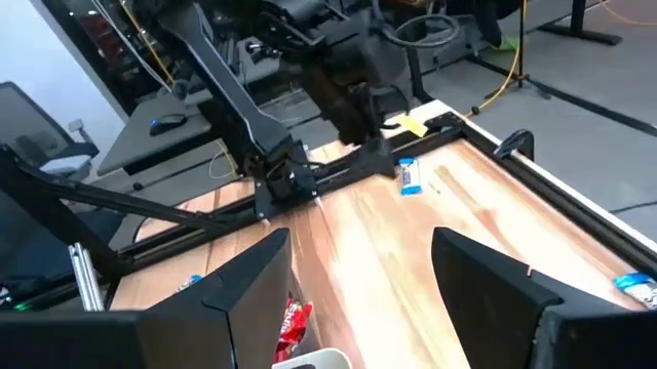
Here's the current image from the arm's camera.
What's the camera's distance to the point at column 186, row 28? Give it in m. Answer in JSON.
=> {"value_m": 0.484}
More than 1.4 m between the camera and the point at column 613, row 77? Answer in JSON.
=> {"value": true}
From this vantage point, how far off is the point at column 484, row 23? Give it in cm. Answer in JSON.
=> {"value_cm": 277.8}
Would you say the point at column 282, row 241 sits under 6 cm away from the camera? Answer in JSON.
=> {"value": false}
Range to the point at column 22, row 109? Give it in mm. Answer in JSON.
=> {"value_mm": 2499}
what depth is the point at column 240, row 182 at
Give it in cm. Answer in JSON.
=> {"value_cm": 78.6}
